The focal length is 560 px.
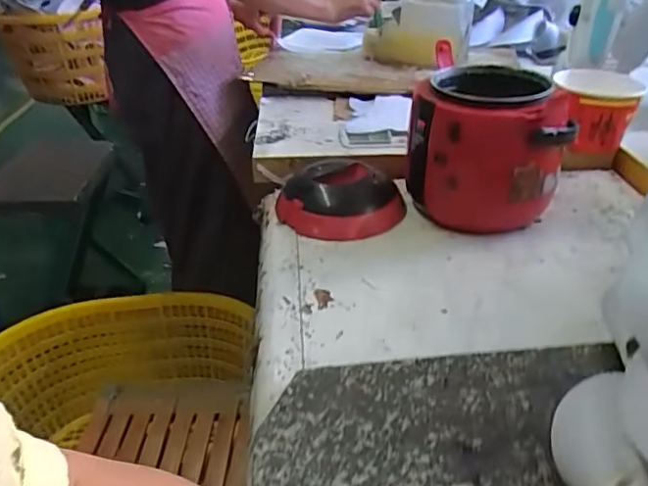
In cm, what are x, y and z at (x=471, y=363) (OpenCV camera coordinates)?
(12.4, 10.1, 46.9)

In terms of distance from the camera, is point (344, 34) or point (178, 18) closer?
point (178, 18)

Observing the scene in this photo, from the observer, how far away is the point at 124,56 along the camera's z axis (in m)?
1.031

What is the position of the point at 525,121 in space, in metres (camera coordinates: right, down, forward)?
(0.212, -0.127, 0.580)

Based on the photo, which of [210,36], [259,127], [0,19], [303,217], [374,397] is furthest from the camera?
[0,19]

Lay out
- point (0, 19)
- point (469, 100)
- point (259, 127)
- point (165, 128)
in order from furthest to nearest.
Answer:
1. point (0, 19)
2. point (165, 128)
3. point (259, 127)
4. point (469, 100)

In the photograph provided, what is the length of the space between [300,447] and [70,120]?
184.6 centimetres

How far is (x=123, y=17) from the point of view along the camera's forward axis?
942mm

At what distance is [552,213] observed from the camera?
697mm

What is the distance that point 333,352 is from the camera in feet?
1.705

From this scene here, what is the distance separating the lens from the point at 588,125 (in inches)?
29.65

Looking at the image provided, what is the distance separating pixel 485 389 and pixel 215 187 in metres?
0.826

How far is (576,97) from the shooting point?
2.364 ft

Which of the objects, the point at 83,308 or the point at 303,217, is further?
the point at 83,308

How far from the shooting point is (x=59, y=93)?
1673 millimetres

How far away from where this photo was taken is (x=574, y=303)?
1.807 feet

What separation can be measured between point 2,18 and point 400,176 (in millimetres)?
1353

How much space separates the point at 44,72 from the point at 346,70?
40.47 inches

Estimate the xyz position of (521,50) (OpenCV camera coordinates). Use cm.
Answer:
(42.0, -41.1, 118.1)

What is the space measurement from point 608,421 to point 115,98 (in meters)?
1.114

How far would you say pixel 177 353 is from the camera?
1.281m

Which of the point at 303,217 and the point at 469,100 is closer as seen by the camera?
the point at 469,100

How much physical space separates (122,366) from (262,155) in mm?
737
